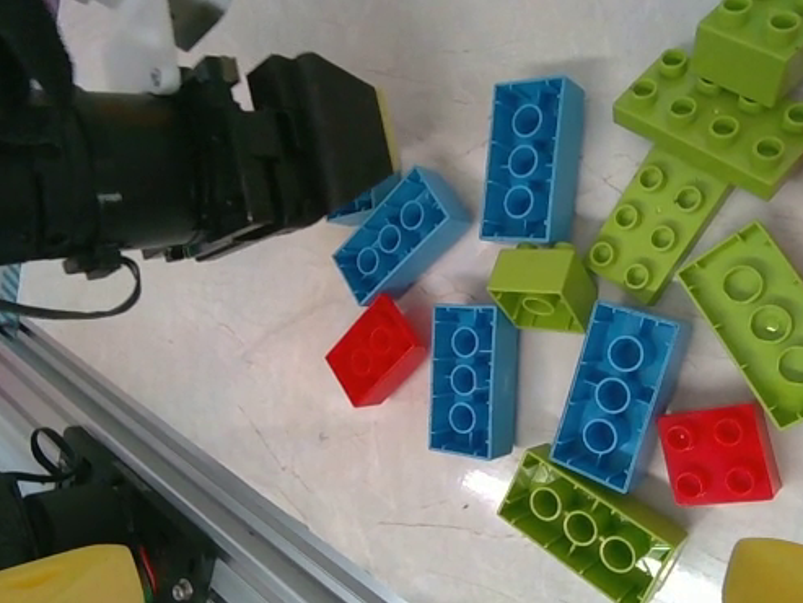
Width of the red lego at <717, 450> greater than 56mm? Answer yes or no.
no
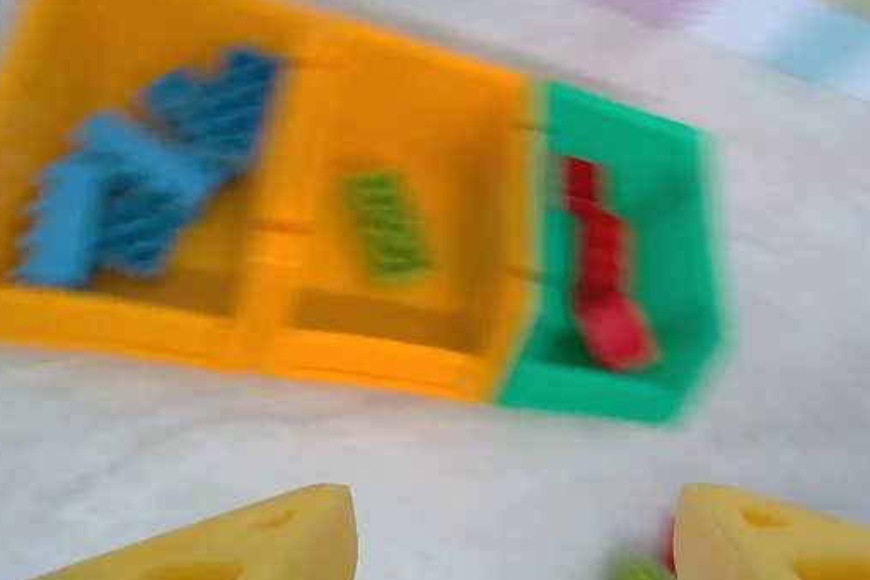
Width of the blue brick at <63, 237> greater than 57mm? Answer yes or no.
no
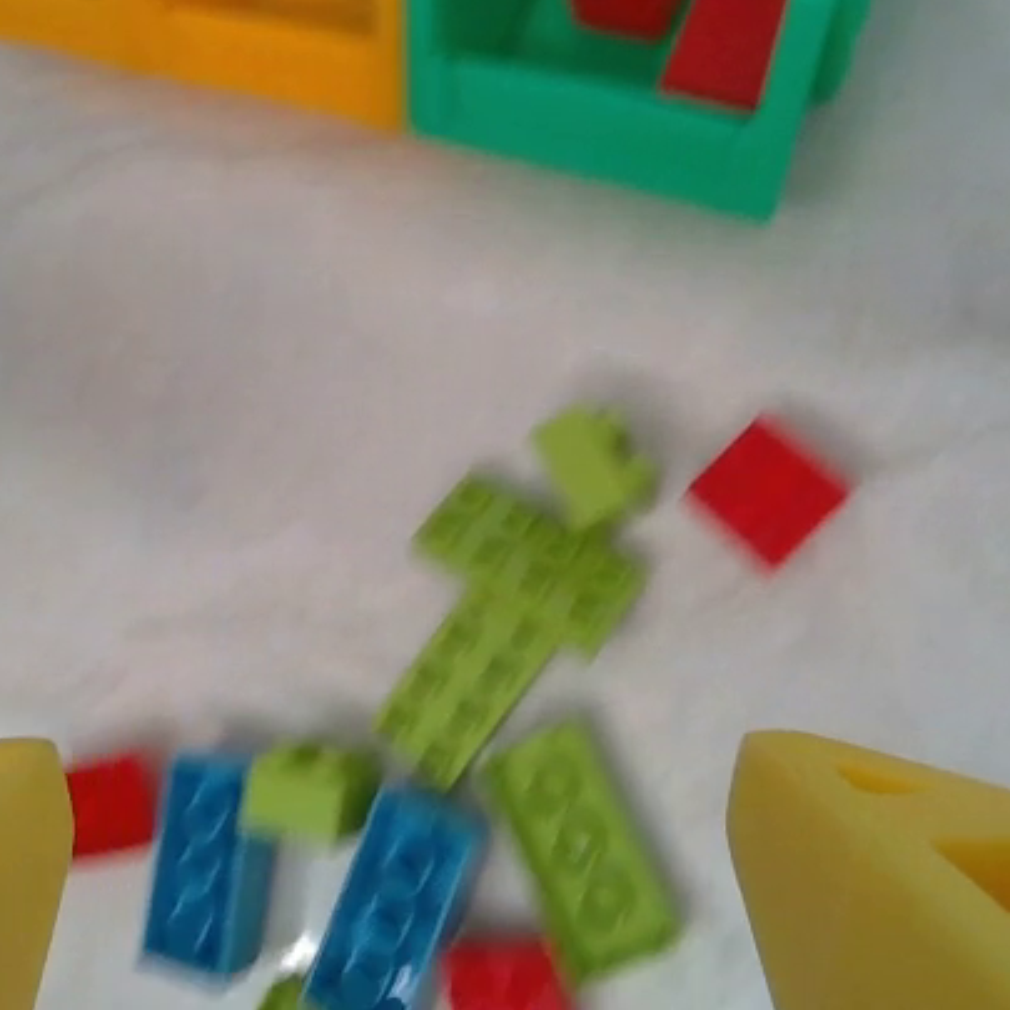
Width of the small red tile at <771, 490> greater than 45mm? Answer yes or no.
no
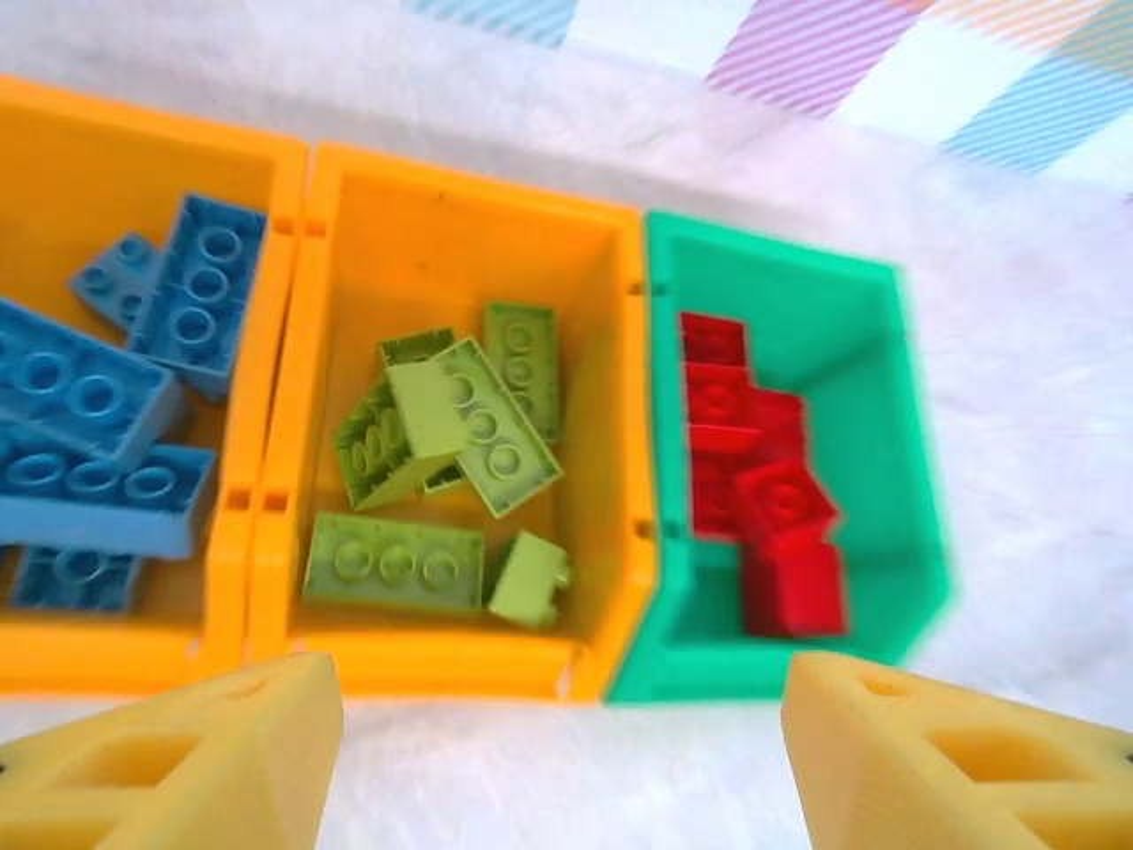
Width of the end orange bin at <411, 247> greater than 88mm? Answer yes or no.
yes
